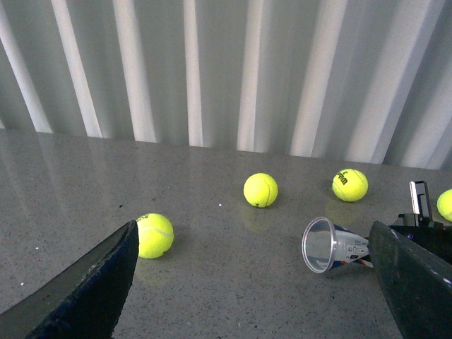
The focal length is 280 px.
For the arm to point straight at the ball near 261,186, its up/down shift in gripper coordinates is 22 centimeters down.
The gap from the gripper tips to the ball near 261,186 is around 43 centimeters.
